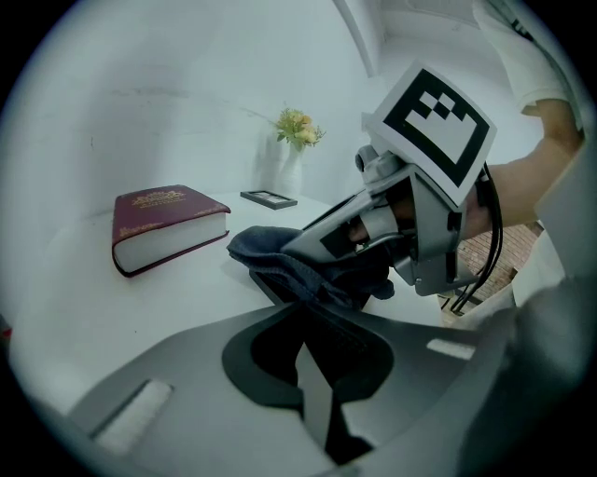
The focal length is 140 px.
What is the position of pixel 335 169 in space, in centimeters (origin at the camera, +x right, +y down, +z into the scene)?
(28.4, -56.6, 109.6)

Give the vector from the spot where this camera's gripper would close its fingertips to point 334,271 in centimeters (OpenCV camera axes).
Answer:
(2.1, -2.3, 0.8)

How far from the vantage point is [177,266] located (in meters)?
0.13

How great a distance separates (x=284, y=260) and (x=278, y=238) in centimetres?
2.9

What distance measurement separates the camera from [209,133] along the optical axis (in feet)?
0.99

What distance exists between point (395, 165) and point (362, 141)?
1786 millimetres

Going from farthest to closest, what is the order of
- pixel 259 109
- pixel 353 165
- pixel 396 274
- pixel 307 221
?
pixel 353 165 → pixel 259 109 → pixel 307 221 → pixel 396 274

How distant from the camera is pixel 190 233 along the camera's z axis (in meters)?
0.15

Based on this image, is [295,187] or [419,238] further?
[295,187]

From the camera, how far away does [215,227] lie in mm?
184

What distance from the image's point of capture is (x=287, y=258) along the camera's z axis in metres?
0.12

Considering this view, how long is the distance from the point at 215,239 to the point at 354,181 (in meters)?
1.73

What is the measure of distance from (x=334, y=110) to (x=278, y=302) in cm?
111.7

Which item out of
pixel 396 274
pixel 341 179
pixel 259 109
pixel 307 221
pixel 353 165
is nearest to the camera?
pixel 396 274

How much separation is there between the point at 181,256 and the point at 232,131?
1.370 ft

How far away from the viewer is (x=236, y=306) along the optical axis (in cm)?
11.3

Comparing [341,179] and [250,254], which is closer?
[250,254]

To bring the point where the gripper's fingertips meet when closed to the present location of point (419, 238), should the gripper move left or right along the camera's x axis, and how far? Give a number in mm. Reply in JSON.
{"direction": "right", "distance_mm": 59}

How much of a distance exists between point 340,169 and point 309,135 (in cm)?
89.0

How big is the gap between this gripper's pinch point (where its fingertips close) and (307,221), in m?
0.24

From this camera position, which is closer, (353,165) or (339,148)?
(339,148)

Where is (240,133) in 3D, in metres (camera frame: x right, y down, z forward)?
(-0.200, -0.336, 0.377)

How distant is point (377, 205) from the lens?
3.19 inches

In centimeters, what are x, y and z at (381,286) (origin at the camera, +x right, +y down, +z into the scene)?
(7.9, 5.0, 12.3)

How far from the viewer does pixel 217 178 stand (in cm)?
38.9

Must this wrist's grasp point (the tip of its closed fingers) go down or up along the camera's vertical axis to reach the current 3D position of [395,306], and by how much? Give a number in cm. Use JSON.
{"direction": "down", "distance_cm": 3.1}

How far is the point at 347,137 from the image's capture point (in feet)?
3.49
